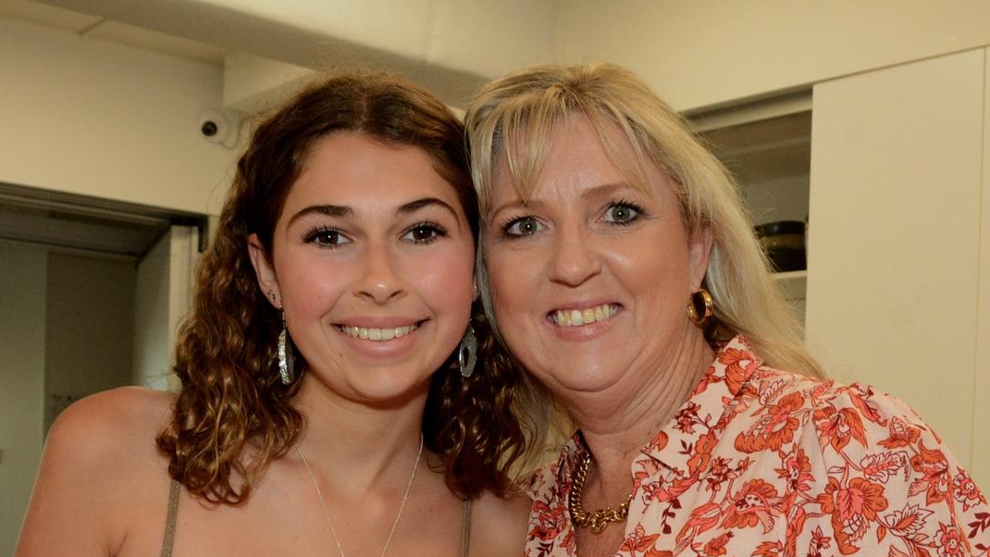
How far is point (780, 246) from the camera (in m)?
3.389
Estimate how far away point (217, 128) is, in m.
4.484
